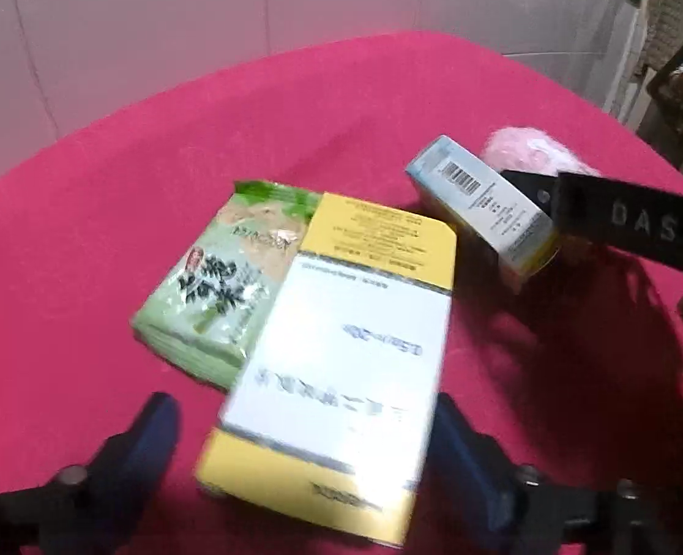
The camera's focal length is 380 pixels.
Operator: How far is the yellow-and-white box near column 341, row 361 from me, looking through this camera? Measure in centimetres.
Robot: It's roughly 10.6cm from the lens.
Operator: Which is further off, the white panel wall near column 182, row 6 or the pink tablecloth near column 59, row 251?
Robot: Looks like the white panel wall.
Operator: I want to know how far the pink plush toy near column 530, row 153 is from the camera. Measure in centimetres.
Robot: The depth is 15.6cm.
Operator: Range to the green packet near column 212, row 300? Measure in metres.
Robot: Somewhere near 0.128m.
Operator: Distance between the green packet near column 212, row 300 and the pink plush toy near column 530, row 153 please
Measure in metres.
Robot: Roughly 0.154m in a straight line.
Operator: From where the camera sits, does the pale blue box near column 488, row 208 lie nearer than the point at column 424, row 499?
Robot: No.
